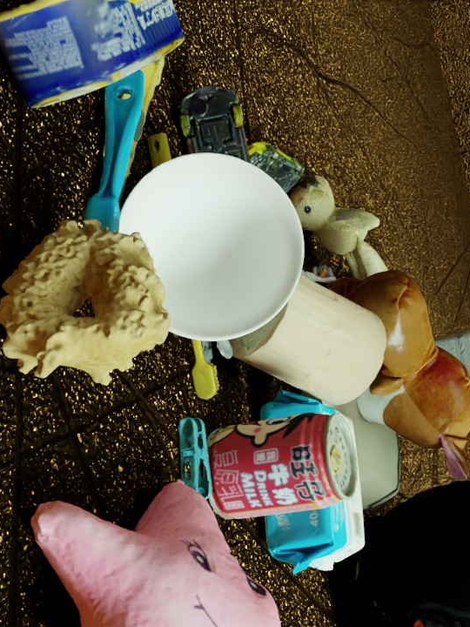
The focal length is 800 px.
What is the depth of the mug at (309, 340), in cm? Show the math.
Edge pixels: (235, 338), (354, 400)
Actual size across the view: about 10.8 cm
Apparent size = sqrt((354 - 235)^2 + (400 - 338)^2) = 134 px
Depth = focal length * actual size / apparent size = 800 * 10.8 / 134 = 64.5 cm
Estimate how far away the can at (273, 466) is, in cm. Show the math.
Edge pixels: (210, 472), (355, 453)
Actual size across the view: about 10.3 cm
Apparent size = sqrt((355 - 210)^2 + (472 - 453)^2) = 146 px
Depth = focal length * actual size / apparent size = 800 * 10.3 / 146 = 56.4 cm
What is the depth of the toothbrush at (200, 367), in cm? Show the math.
Edge pixels: (155, 133), (209, 398)
Actual size across the view: about 19.2 cm
Apparent size = sqrt((209 - 155)^2 + (398 - 133)^2) = 270 px
Depth = focal length * actual size / apparent size = 800 * 19.2 / 270 = 56.9 cm
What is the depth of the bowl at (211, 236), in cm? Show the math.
Edge pixels: (210, 153), (210, 341)
Actual size across the view: about 12.4 cm
Apparent size = 341 - 153 = 188 px
Depth = focal length * actual size / apparent size = 800 * 12.4 / 188 = 52.8 cm
